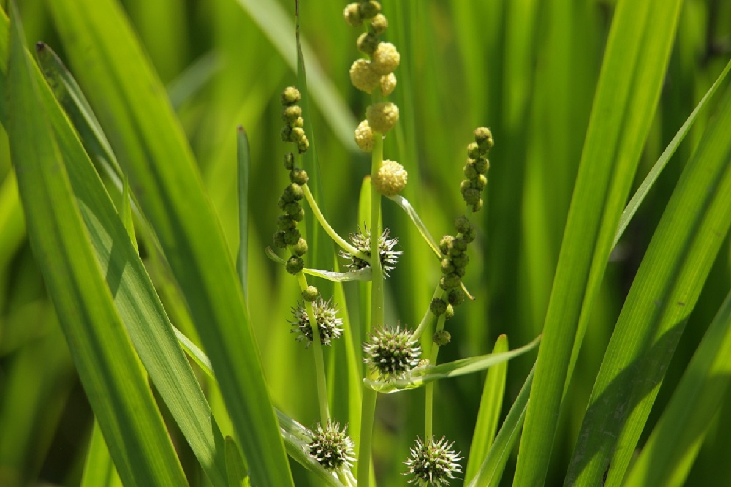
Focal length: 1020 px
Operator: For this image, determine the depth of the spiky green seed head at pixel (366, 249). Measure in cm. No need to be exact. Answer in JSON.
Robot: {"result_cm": 34}
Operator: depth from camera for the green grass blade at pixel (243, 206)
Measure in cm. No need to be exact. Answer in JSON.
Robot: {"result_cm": 36}
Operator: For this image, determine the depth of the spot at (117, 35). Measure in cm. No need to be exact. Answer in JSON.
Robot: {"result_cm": 25}
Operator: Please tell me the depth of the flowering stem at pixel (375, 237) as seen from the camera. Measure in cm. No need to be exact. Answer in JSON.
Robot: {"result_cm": 32}
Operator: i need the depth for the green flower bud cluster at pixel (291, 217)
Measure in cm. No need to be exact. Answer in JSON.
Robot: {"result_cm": 32}
